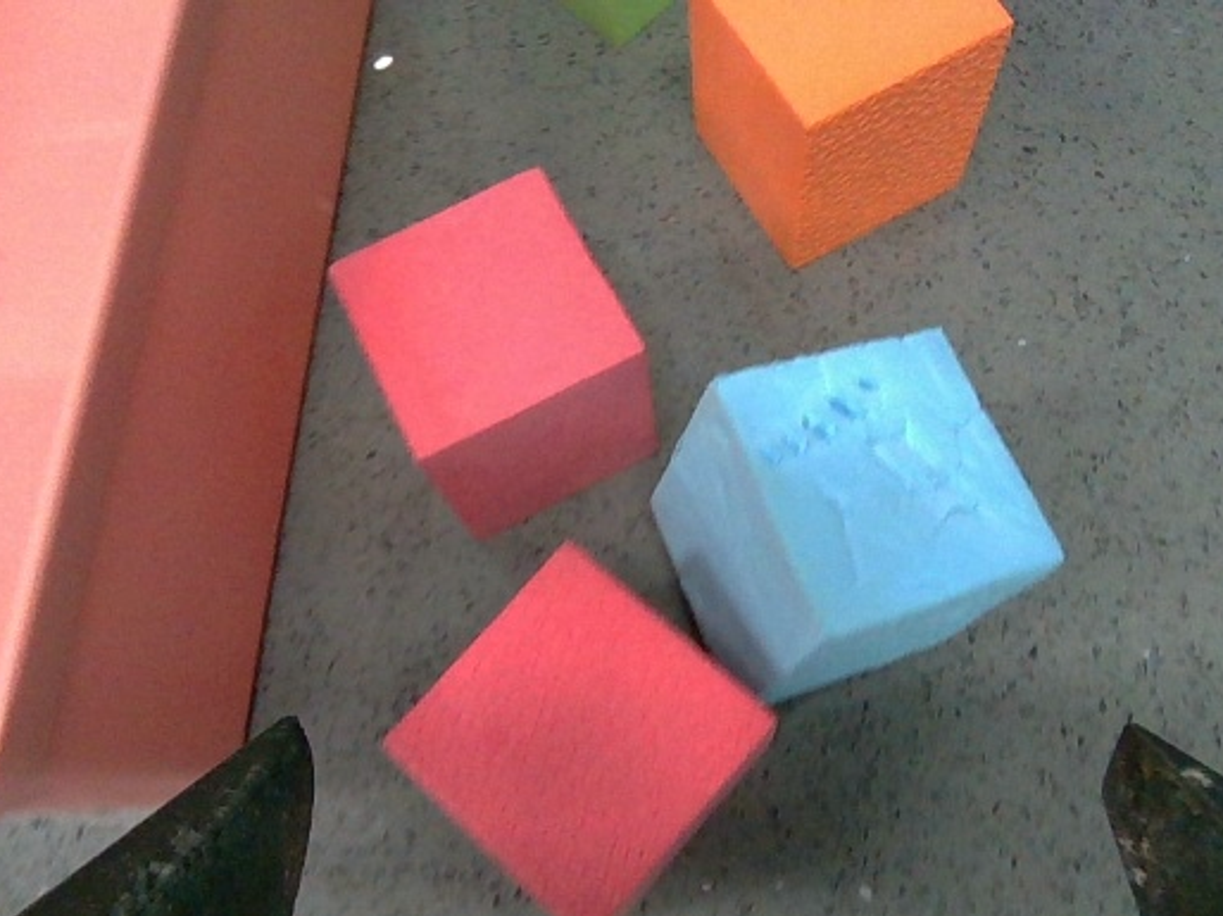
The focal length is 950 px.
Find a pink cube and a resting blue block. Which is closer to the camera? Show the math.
Pink cube: at (505, 350), depth ≈ 21.9 cm
Resting blue block: at (843, 505), depth ≈ 19.0 cm
Compare the depths: 19.0 < 21.9
Answer: resting blue block
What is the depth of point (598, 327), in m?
0.218
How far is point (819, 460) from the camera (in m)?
0.194
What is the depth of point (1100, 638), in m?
0.243
